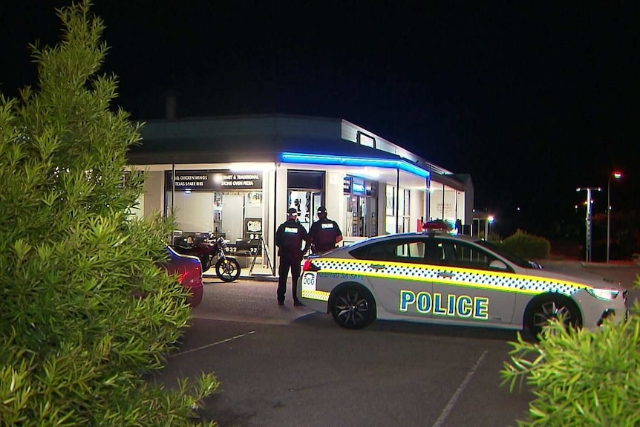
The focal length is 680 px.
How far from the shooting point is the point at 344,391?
6.99m

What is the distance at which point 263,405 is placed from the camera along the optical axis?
21.3 feet

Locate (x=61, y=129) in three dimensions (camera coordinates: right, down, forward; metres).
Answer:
(-1.11, -0.36, 2.89)

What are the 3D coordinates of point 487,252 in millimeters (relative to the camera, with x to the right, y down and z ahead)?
(2491, 574, 10047)

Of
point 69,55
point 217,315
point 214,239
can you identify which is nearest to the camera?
point 69,55

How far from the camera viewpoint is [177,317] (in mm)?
3045

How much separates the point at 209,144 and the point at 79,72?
1860 cm

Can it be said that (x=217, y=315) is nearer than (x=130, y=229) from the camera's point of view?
No

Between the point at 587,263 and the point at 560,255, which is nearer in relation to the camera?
the point at 587,263

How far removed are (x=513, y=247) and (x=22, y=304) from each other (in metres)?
26.1

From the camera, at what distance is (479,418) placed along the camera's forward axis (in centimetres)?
620

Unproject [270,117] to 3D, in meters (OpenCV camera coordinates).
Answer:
(-1.67, -3.23, 22.78)

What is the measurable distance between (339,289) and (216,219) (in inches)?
451

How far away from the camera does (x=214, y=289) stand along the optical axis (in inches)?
625

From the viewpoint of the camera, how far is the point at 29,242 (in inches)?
106

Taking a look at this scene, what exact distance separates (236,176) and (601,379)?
19034 mm

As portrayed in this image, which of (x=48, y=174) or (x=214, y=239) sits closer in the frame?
(x=48, y=174)

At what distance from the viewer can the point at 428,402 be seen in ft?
21.9

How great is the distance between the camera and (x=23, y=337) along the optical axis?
8.75ft

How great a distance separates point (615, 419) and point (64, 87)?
257cm

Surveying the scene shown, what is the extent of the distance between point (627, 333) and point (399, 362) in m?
5.87

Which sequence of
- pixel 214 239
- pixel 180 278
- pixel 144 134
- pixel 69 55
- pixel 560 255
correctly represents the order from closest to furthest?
pixel 69 55 < pixel 180 278 < pixel 214 239 < pixel 144 134 < pixel 560 255

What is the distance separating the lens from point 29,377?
244 cm
